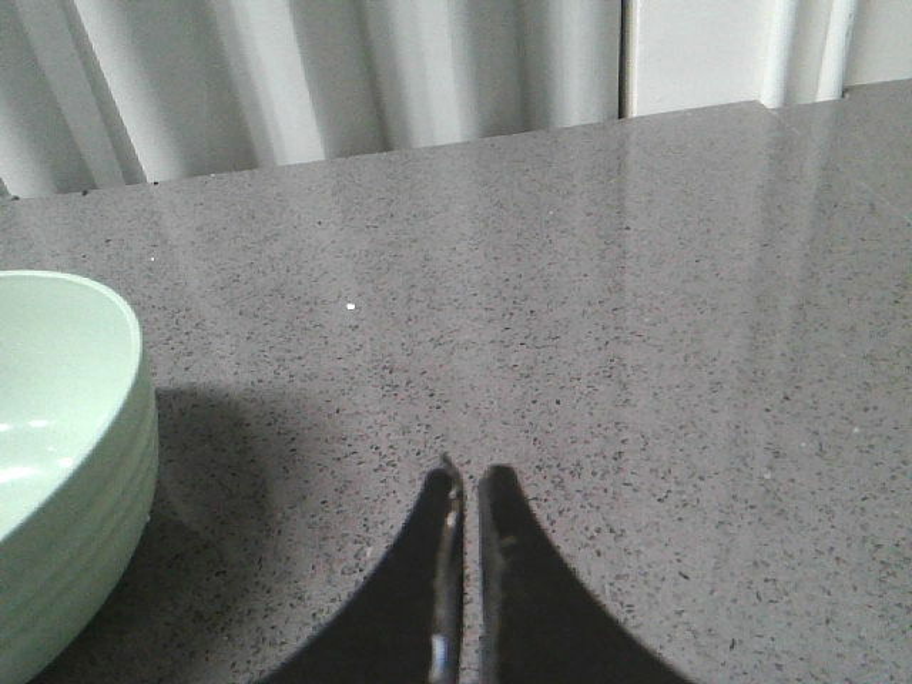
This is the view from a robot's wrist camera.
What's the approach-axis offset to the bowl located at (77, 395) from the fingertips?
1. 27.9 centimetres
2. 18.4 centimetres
2
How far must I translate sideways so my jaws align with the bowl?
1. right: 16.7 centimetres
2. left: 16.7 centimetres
2
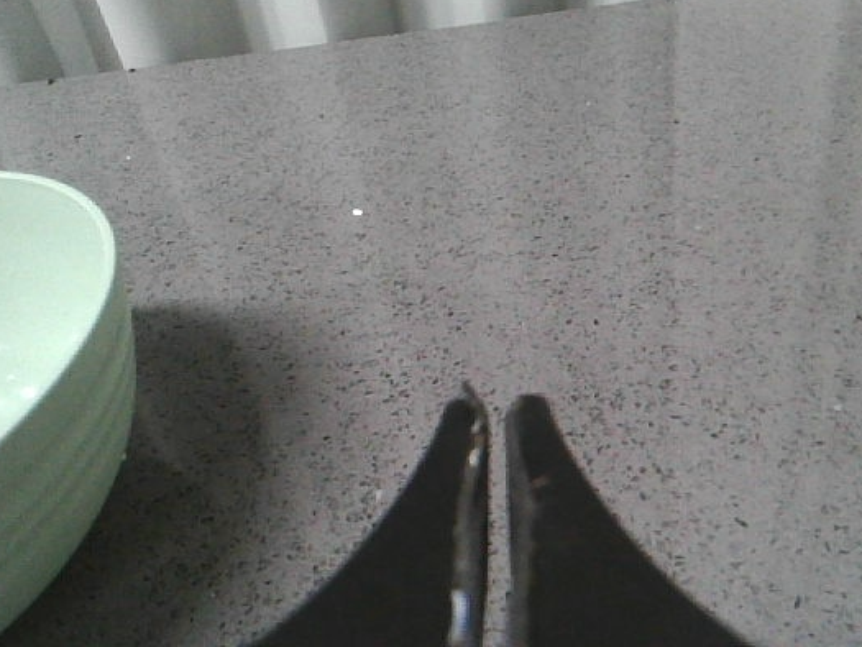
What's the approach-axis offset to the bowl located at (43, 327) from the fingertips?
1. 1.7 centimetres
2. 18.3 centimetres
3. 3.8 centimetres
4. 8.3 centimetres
2
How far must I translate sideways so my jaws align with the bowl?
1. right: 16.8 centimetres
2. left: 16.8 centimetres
2
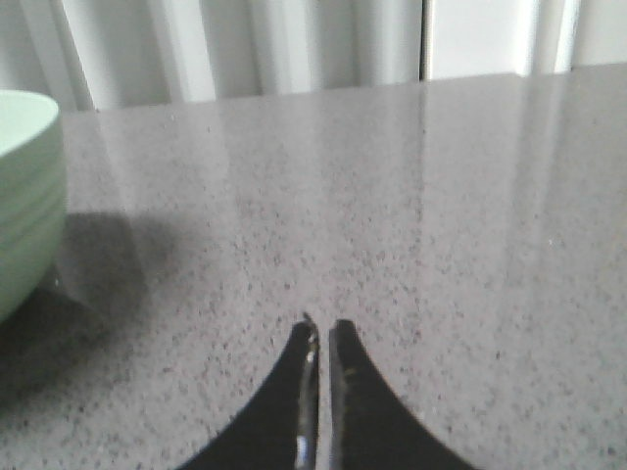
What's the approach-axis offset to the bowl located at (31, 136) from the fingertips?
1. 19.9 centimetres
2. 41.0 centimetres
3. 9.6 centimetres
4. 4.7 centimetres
3
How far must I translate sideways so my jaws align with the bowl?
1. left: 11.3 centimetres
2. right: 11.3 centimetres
1
